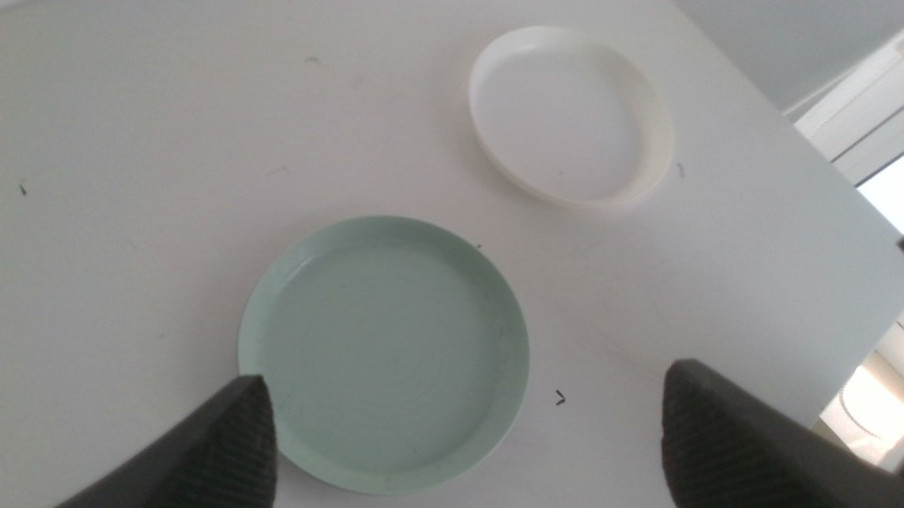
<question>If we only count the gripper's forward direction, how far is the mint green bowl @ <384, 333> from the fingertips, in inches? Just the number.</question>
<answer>12</answer>
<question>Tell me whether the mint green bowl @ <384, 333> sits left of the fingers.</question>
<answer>Yes.</answer>
